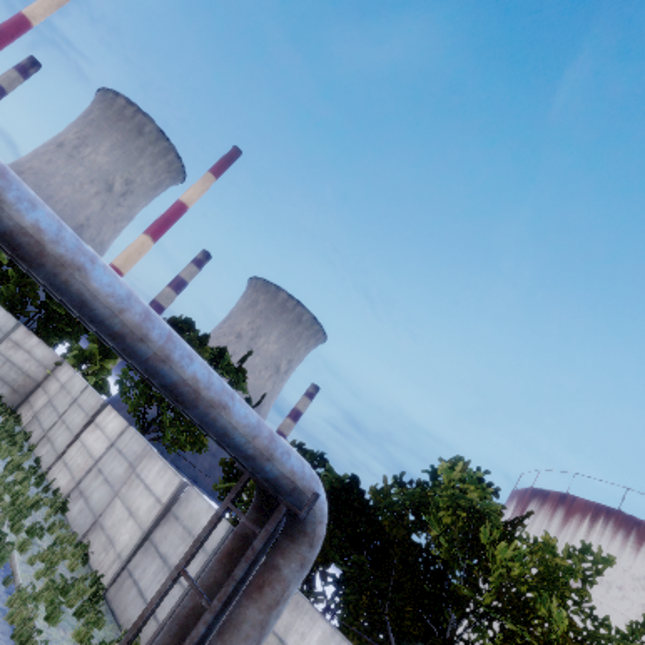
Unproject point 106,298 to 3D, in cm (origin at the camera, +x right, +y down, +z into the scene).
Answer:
(-227, -29, 547)

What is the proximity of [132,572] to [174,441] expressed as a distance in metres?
9.16

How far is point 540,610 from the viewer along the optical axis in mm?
13074

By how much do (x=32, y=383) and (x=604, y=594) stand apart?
217ft

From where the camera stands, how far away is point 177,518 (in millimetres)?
17075

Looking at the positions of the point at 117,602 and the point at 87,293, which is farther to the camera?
the point at 117,602

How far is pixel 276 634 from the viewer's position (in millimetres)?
12950

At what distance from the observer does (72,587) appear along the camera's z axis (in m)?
14.4

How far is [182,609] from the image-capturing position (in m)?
8.16

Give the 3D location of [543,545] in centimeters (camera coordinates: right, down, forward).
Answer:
(509, 501, 1382)

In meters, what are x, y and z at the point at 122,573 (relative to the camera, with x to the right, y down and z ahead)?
(-5.99, 7.21, 16.84)

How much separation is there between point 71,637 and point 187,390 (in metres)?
9.87

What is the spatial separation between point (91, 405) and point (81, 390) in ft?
7.23

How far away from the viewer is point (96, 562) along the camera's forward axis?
58.5 ft

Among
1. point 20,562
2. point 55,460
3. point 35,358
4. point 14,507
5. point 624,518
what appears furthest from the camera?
point 624,518

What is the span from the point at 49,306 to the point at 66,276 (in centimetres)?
3146

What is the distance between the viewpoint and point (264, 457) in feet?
23.4

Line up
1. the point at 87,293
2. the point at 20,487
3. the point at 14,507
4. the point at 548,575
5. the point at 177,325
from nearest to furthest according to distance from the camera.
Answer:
the point at 87,293
the point at 548,575
the point at 14,507
the point at 20,487
the point at 177,325

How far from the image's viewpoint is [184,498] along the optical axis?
1750 centimetres

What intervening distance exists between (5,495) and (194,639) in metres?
13.4

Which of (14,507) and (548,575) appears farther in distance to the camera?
(14,507)

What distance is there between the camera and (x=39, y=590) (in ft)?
42.3

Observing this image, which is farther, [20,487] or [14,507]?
[20,487]
